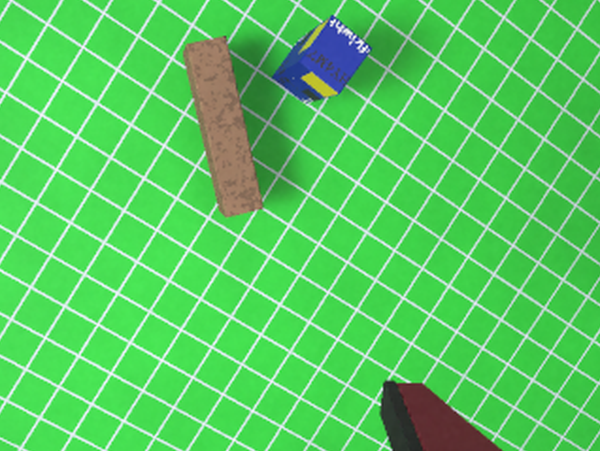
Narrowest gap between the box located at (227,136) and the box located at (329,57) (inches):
1.0
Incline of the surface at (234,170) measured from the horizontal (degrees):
0
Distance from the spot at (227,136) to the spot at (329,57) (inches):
2.5
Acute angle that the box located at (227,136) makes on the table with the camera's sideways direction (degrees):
78
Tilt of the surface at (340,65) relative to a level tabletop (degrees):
0
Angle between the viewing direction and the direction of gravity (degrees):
15
